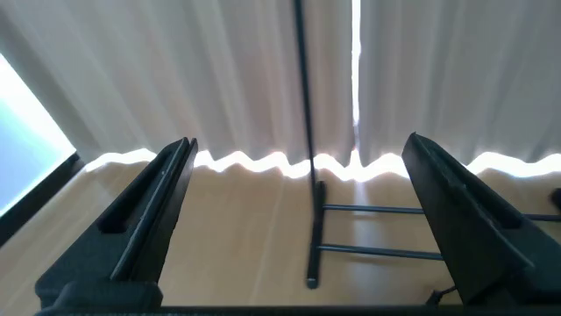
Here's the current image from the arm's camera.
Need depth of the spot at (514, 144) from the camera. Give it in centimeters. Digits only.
93.0
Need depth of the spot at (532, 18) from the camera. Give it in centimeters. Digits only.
68.6
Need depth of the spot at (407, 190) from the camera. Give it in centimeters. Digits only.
100.0
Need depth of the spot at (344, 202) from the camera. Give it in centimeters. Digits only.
100.2
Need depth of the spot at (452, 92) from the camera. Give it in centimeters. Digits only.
86.1
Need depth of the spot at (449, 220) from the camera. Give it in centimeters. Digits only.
15.5
